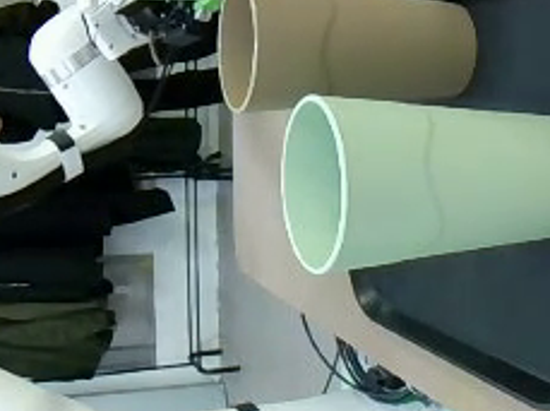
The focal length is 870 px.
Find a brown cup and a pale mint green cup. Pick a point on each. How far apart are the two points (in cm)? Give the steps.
Brown cup: pixel (294, 39), depth ≈ 50.7 cm
Pale mint green cup: pixel (385, 179), depth ≈ 39.2 cm
Gap in the image plane ≈ 10.1 cm
Depth gap = 50.7 − 39.2 = 11.5 cm
Distance = √(gap in the image plane² + depth gap²) = √(10.1² + 11.5²) = 15.3 cm
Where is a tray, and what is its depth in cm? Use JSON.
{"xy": [512, 316], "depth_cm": 54.9}
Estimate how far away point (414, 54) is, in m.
0.546
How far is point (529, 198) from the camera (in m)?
0.433
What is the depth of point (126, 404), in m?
4.355
